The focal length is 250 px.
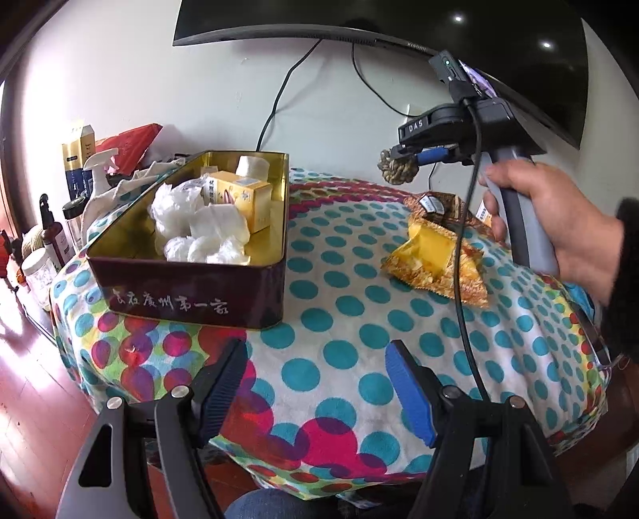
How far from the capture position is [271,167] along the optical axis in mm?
405

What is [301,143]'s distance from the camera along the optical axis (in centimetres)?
48.6

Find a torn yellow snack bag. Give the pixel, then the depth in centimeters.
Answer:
(435,255), 23.5 centimeters

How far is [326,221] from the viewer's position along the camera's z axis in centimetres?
32.1

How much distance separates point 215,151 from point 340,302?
1.170 feet

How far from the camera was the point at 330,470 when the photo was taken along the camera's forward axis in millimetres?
110

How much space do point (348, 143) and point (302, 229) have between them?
0.305 meters

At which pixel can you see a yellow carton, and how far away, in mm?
(243, 199), 234 mm

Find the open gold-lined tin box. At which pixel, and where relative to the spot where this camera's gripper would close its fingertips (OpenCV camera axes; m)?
(191, 285), offset (-0.075, -0.028, 0.007)

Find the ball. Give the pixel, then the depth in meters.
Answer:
(397, 167), 0.281 meters

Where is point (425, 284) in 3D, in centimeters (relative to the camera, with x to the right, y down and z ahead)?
(10.9, 0.9, 22.7)

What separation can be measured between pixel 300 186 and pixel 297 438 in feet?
1.304

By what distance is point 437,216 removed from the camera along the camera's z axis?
34.3 cm

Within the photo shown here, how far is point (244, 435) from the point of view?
113mm

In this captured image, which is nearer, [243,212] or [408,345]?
[408,345]

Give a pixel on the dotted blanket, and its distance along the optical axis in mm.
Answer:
(339, 319), 190 mm

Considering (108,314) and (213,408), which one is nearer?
(213,408)

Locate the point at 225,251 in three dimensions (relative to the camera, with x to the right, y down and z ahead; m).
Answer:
(-0.064, -0.017, 0.167)

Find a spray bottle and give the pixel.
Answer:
[96, 175]

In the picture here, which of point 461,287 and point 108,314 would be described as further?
point 461,287

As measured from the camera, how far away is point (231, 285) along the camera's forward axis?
141mm

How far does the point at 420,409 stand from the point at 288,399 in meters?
0.086

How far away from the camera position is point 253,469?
12.8 centimetres
